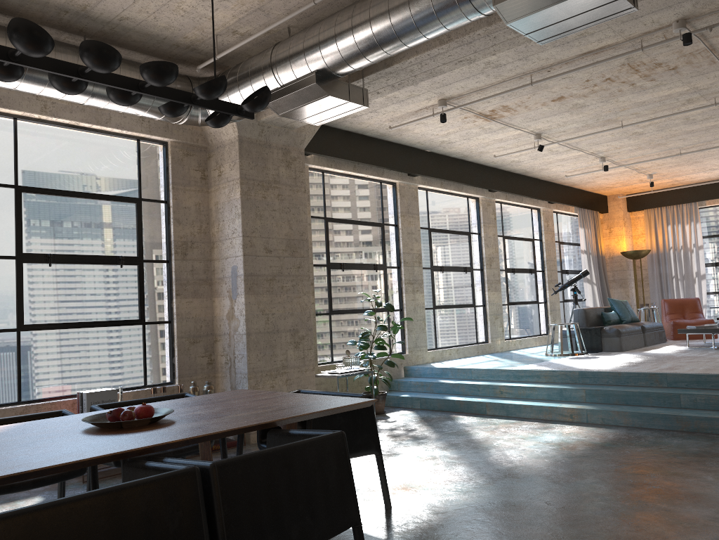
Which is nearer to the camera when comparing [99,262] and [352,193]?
[99,262]

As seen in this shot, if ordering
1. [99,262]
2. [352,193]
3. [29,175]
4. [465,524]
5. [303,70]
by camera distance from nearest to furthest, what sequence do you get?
[465,524], [303,70], [29,175], [99,262], [352,193]

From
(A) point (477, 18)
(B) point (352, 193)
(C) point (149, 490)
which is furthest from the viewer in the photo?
(B) point (352, 193)

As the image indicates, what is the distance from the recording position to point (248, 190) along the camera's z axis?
649 centimetres

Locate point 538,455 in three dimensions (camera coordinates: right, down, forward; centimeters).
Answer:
(148, 153, 513)

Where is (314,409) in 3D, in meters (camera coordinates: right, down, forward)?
(-0.24, 0.73, 3.28)

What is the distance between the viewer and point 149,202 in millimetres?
6370

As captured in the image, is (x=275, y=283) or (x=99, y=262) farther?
(x=275, y=283)

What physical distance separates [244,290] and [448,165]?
15.5ft

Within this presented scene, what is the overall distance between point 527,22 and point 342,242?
4.72 m

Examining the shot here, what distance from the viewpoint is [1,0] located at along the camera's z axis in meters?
4.80

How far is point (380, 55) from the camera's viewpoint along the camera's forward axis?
4710mm

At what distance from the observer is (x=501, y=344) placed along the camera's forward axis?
10931 millimetres

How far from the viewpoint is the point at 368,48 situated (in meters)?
4.66

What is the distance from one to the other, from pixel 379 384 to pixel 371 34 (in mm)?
5182

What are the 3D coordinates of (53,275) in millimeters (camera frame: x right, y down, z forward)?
(-2769, 48, 5625)

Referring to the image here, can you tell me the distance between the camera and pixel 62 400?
18.1 ft

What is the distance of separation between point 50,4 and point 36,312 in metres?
2.57

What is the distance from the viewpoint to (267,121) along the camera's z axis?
661 cm

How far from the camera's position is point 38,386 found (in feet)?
17.9

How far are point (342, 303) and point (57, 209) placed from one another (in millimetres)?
3751

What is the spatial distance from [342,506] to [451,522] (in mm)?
1287
